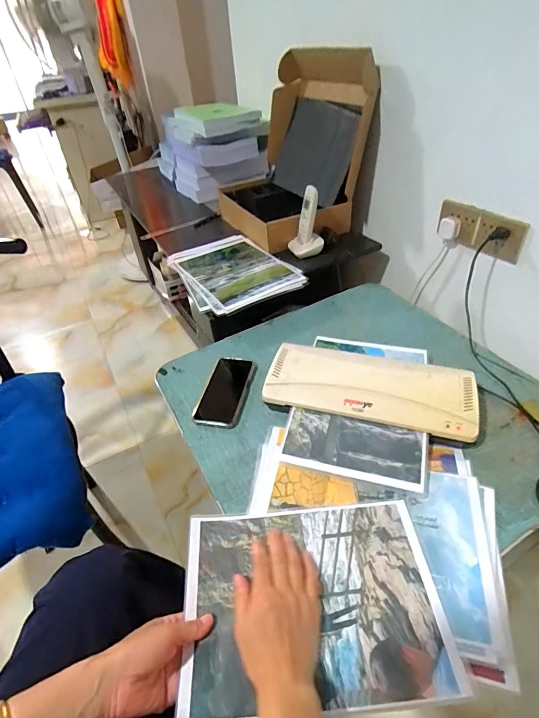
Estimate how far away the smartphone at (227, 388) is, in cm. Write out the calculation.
Opposite edges: (236, 358), (212, 426)
Physical size parallel to the image plane ~ 13.3 cm
Size in the image = sqrt((236 - 212)**2 + (426 - 358)**2) = 72 px
Focal length ~ 390 px
Distance from the camera = focal length * physical size / size in the image = 390 * 13.3 / 72 = 72.0 cm
